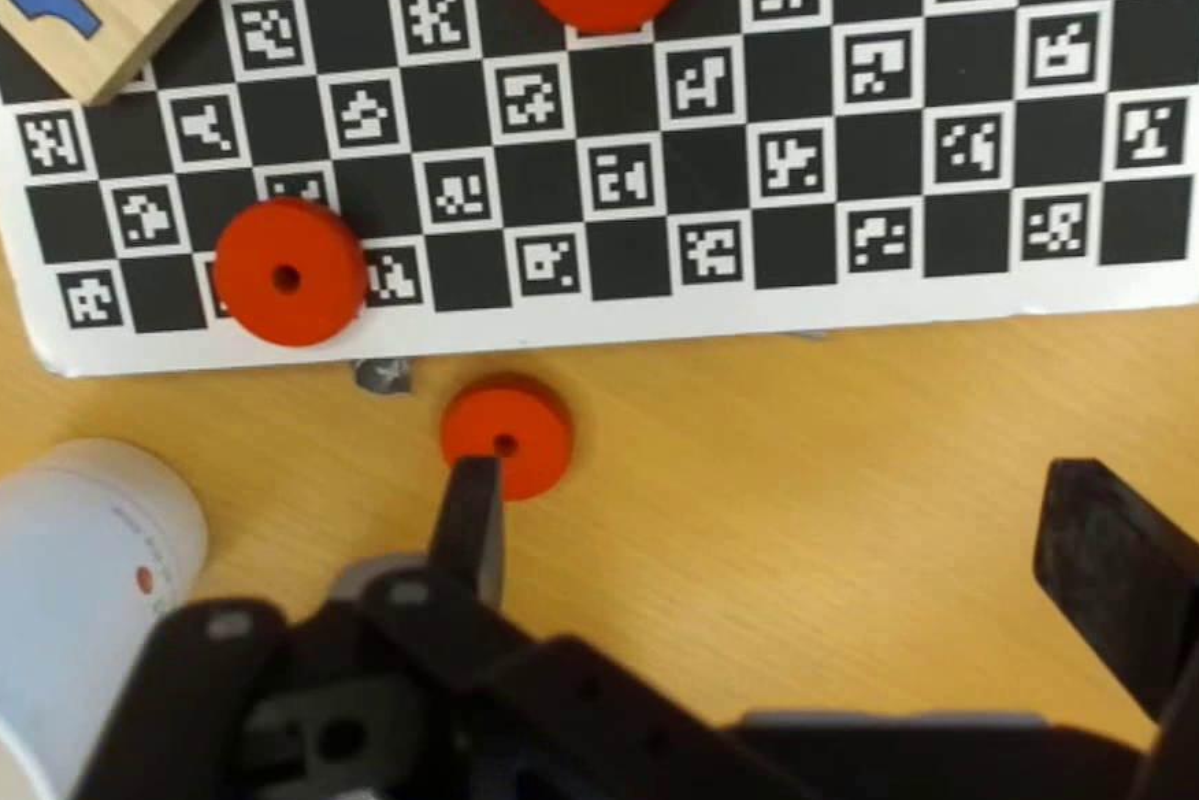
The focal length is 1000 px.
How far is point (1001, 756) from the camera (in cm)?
9.1
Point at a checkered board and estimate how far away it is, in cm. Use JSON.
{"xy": [906, 133], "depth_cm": 23.1}
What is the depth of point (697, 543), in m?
0.298
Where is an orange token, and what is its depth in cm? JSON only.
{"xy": [505, 418], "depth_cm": 27.4}
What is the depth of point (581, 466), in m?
0.290
